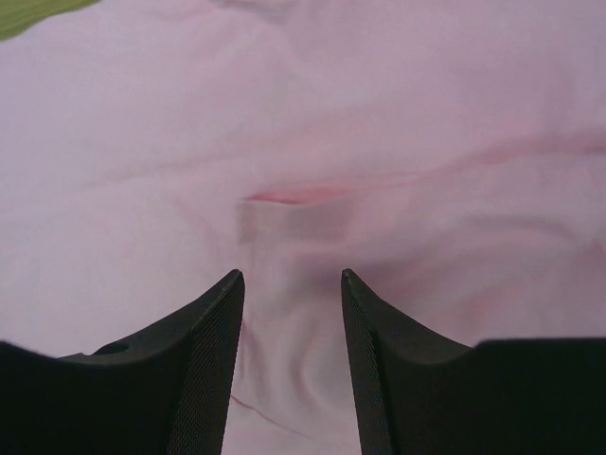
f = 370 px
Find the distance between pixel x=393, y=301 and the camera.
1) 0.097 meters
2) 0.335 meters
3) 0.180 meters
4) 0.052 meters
3
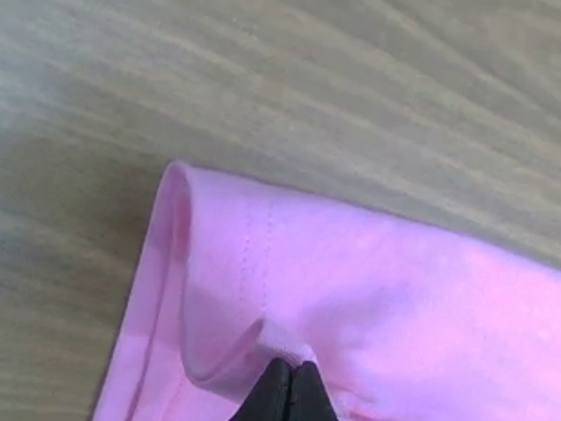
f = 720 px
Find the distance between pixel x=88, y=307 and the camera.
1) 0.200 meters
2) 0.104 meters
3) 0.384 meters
1
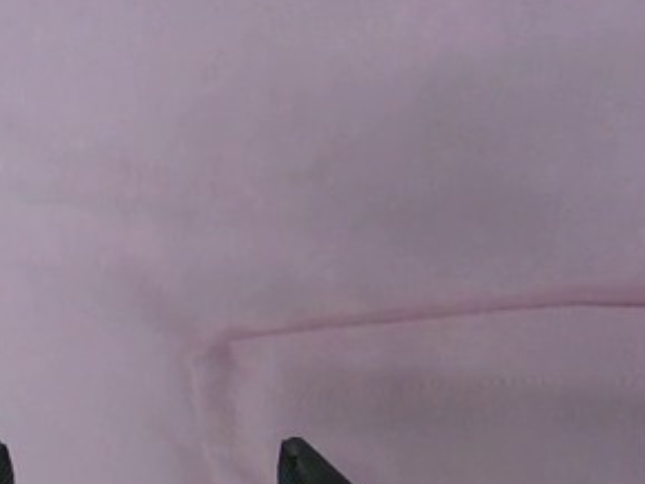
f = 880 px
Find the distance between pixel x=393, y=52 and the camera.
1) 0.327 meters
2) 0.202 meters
2
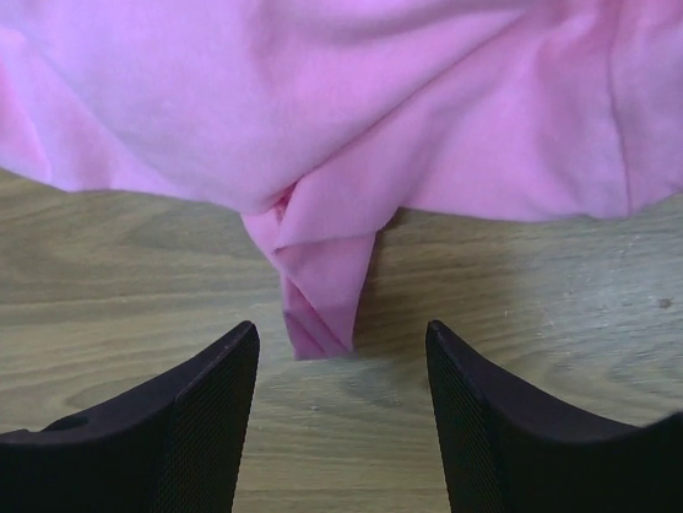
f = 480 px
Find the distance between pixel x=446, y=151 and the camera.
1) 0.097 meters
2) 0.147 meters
2
